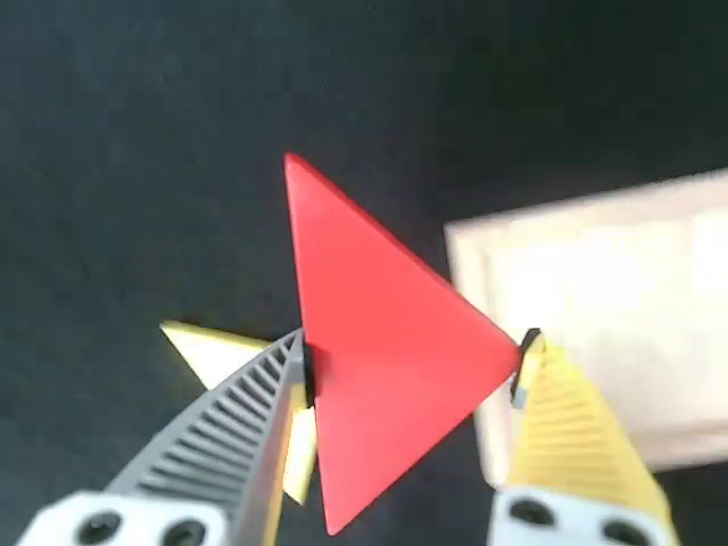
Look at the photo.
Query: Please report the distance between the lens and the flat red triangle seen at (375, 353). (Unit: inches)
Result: 4.6 in
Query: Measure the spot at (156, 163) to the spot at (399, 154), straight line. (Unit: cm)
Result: 9.0 cm
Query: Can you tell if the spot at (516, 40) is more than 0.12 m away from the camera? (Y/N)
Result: Y
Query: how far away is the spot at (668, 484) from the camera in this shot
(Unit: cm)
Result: 22.7 cm
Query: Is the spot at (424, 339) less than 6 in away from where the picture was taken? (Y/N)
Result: Y
